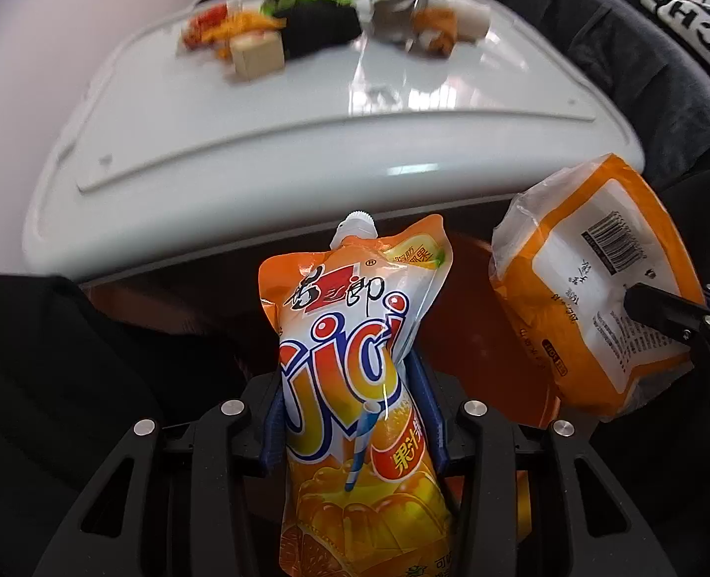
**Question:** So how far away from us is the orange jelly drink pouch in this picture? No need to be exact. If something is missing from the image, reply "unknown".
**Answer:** about 82 millimetres

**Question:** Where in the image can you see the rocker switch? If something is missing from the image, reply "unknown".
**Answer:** unknown

